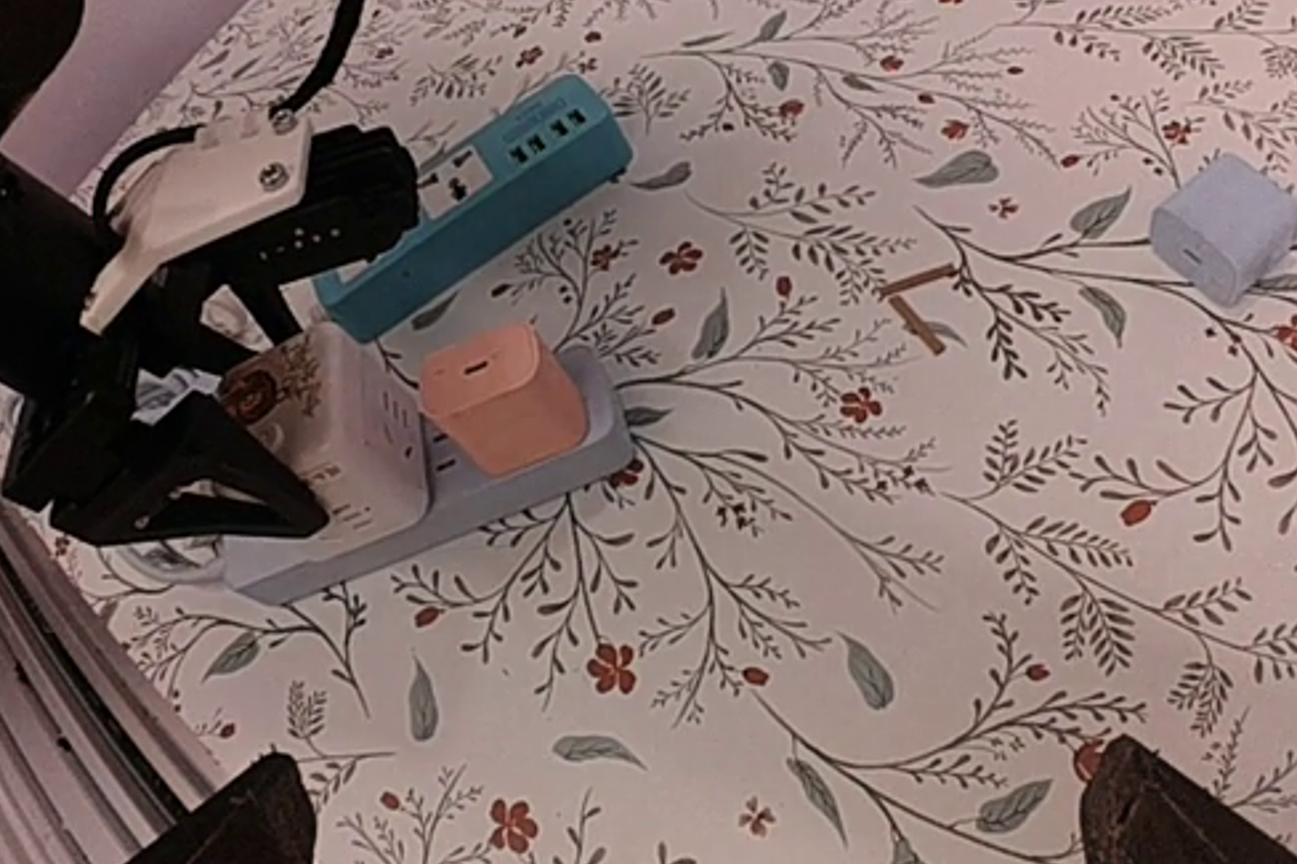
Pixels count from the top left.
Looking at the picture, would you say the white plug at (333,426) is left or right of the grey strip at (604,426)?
Left
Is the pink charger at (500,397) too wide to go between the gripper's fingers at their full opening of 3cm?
Yes
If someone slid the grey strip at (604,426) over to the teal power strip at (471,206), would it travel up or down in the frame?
Up
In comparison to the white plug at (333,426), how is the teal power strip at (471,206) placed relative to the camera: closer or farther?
Farther
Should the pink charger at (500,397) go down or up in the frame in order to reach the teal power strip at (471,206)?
Up
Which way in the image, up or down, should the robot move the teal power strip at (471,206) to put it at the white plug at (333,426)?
Down
